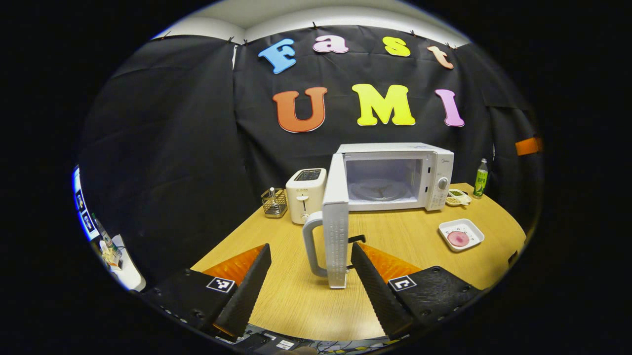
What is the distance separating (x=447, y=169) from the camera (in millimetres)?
364

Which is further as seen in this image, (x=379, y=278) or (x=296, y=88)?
(x=296, y=88)

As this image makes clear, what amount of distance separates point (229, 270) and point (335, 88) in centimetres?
89.0

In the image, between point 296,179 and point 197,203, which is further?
point 197,203

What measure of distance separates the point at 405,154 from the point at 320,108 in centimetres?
52.2

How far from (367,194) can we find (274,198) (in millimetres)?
343

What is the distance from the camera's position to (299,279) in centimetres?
27.3

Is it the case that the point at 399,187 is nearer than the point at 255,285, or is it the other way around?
the point at 255,285

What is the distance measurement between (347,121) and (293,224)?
60.6 centimetres

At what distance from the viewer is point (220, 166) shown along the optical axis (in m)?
0.715

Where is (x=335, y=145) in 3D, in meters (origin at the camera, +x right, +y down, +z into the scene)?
(0.108, -0.204, 0.780)

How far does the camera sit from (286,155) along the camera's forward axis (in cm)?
81.9

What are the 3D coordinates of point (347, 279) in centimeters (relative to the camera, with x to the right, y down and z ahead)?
(6.8, 23.1, 26.0)

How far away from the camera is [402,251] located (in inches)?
12.05

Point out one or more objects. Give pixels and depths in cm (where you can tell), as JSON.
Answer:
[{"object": "white toaster", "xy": [306, 195], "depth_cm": 44.9}, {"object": "white square plate", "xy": [460, 235]}, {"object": "wire rack", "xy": [274, 202]}, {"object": "white microwave", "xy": [395, 175], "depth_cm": 60.7}]

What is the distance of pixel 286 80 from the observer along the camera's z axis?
2.312ft

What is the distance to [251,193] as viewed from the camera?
2.833 ft

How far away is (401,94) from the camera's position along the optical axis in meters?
0.639
